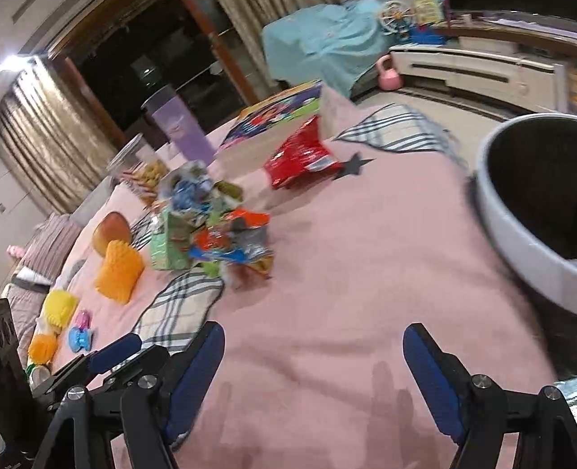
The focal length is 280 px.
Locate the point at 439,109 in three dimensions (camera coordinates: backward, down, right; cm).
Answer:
(-122.5, -69.4, 79.8)

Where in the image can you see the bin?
(575, 222)

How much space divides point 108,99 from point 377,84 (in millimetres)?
3075

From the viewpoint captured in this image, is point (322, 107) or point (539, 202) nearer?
point (539, 202)

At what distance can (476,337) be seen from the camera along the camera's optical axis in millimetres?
113

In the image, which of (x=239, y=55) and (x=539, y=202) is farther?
(x=239, y=55)

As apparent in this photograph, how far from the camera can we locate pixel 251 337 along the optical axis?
193 mm

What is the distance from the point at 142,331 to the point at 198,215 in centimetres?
14.9

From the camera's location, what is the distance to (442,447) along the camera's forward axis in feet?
0.280

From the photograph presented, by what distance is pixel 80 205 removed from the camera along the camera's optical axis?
2231 millimetres

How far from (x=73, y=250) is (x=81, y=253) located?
15.88 inches

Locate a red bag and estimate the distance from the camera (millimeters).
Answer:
(301, 159), 280 millimeters

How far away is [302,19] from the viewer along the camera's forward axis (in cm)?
175.5

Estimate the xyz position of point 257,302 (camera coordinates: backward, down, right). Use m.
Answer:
(-0.215, 0.054, -0.025)

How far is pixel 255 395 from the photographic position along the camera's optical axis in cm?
15.8

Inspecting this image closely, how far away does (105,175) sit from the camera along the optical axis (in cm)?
224.6

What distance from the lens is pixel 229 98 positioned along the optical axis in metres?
3.474

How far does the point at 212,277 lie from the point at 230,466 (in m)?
0.180

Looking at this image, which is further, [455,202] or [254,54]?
[254,54]
